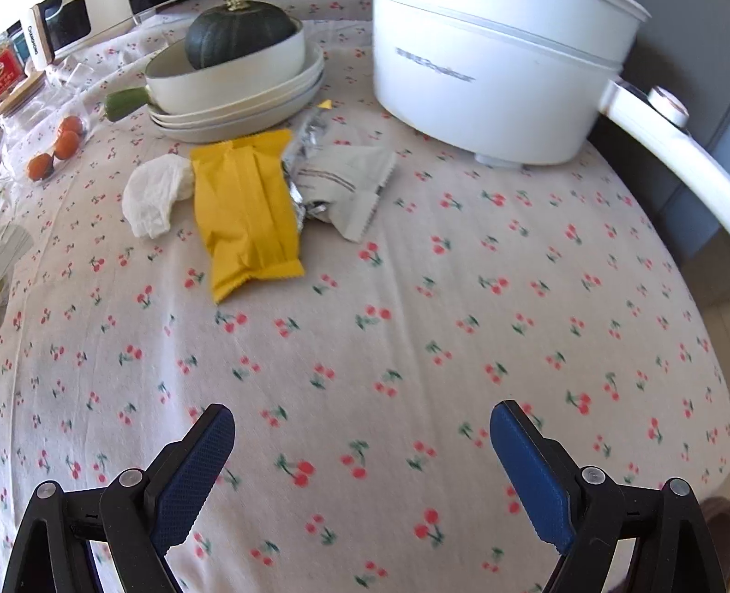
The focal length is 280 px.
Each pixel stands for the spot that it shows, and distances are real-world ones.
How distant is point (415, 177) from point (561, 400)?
0.18m

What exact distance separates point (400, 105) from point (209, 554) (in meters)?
0.32

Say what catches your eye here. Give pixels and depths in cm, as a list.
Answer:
- white electric pot (493, 79): 17.9 cm

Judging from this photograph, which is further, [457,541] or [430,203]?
[430,203]

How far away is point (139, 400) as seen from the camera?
0.15m

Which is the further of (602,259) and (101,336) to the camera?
(602,259)

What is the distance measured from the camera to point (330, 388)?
157mm

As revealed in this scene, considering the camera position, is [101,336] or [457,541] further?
[101,336]

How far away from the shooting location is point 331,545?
0.388ft

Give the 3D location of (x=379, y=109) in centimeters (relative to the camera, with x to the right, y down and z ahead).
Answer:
(1.3, -17.1, 27.6)

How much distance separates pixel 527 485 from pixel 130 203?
0.27m

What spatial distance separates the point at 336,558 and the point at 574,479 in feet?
0.36

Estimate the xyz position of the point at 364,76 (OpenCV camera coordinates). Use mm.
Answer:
(-1, -239, 312)

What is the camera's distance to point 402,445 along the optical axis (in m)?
0.14

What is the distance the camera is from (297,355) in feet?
0.54

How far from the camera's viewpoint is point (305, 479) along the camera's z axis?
13.4 centimetres

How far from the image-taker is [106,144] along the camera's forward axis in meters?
0.28

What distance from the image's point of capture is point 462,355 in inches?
6.56
